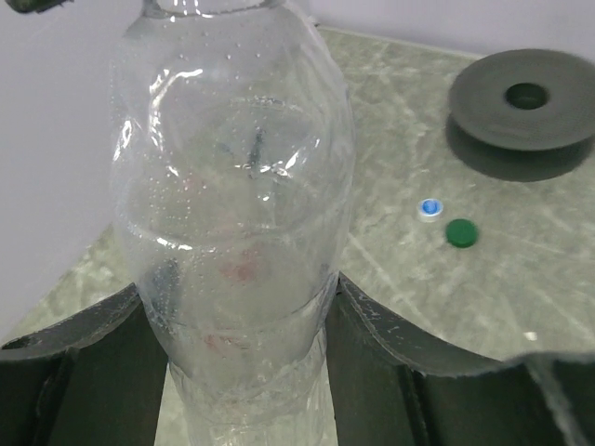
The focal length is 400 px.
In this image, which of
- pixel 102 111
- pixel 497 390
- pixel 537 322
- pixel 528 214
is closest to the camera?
pixel 497 390

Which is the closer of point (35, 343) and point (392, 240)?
point (35, 343)

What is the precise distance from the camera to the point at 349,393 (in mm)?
103

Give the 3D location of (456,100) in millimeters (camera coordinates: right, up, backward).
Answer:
(226, 175, -591)

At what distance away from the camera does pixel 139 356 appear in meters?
0.10

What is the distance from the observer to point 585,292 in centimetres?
48.2

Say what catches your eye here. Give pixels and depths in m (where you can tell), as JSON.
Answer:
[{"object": "clear bottle", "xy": [234, 185]}, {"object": "grey disc", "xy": [569, 93], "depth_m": 0.558}]

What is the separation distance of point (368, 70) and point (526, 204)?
0.38 meters

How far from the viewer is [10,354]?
0.199 feet

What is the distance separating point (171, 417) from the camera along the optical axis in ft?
1.62

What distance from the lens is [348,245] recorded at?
577mm

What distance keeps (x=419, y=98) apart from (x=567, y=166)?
9.76 inches

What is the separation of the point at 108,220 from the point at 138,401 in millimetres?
673

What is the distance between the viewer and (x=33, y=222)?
587 mm

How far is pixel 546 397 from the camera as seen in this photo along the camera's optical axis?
0.04m

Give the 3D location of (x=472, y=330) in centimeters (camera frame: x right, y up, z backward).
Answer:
(20.4, -12.6, -48.3)

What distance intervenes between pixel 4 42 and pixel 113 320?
56.5 cm
